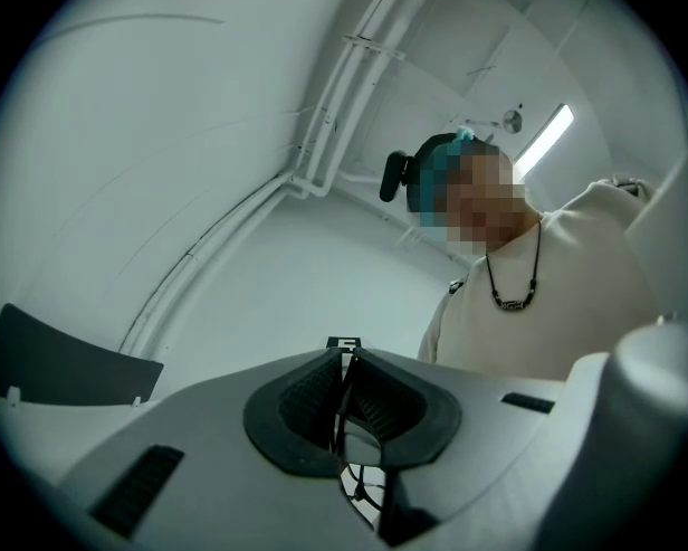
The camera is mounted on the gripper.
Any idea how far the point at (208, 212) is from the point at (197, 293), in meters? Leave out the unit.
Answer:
0.482
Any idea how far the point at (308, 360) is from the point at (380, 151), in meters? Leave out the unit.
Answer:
2.189
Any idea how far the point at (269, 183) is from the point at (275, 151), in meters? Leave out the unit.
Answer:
0.272
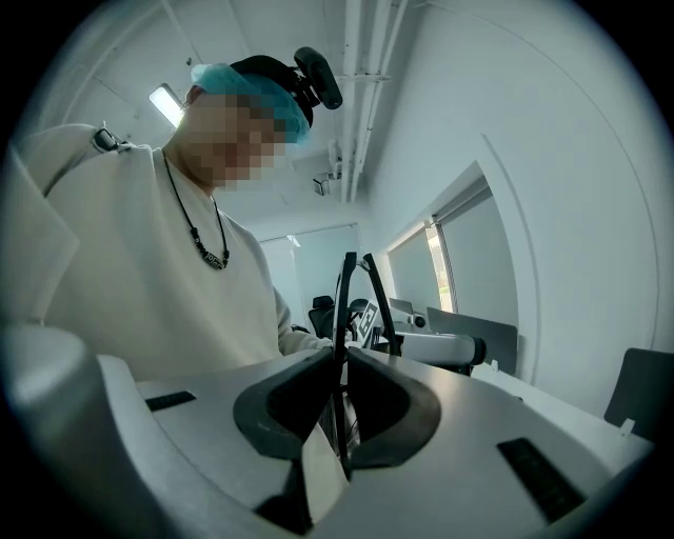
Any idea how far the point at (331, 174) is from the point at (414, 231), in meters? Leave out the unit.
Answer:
1.817
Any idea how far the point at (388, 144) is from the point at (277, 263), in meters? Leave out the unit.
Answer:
2.455
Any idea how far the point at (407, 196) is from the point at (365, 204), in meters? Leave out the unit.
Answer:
1.460
